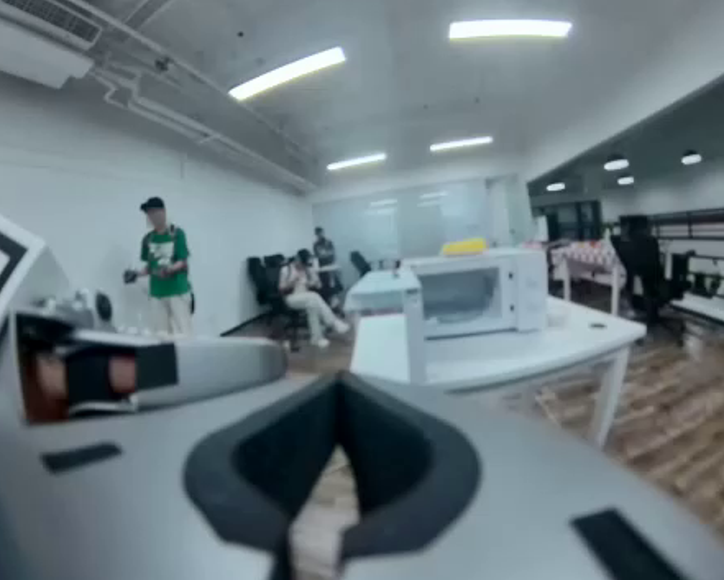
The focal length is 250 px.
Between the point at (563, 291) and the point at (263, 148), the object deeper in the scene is the point at (263, 148).
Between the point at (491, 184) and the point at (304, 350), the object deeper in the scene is the point at (491, 184).
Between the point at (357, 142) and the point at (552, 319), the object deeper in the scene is the point at (357, 142).
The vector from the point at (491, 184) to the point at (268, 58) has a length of 5.06 m.
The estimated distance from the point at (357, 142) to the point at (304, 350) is 4.74 m.
